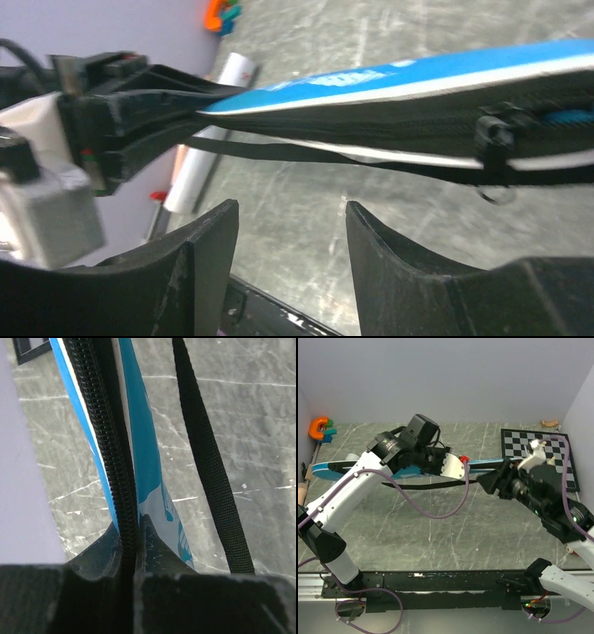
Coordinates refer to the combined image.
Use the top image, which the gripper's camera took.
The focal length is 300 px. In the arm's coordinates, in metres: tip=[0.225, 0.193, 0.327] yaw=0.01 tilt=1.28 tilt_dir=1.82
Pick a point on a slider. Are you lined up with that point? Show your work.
Slider: at (493, 136)
Spot straight below the gripper: (452, 245)
Offset right in the picture ~ 0.089 m
Offset up in the picture ~ 0.006 m
Picture right, in the arm's axes = (cos(yaw), sin(yaw)) = (cos(0.01), sin(0.01)) = (1.000, 0.010)
Picture up, in the arm's axes = (-sin(yaw), cos(yaw)) = (-0.010, 1.000)
Move = offset right * picture right + offset up * picture up = 0.089 * (1.000, 0.010) + 0.006 * (-0.010, 1.000) = (0.089, 0.007) m
New position = tip + move = (0.225, 0.193) + (0.089, 0.007) = (0.314, 0.200) m
Length of the move = sqrt(0.089**2 + 0.007**2) = 0.089 m
Lined up (within 0.02 m)? 0.089 >= 0.02, so no
